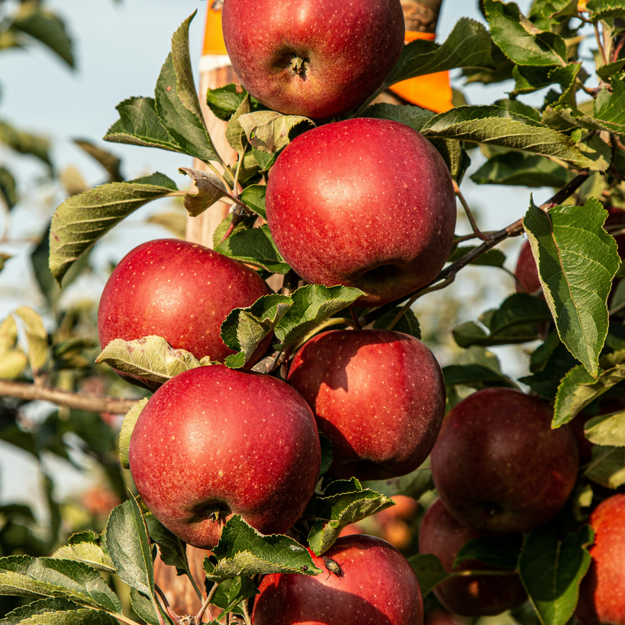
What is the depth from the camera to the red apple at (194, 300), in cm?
129.9
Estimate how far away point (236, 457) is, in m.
1.251
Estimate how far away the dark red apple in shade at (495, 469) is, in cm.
143.5
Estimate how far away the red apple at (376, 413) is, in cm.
130.5
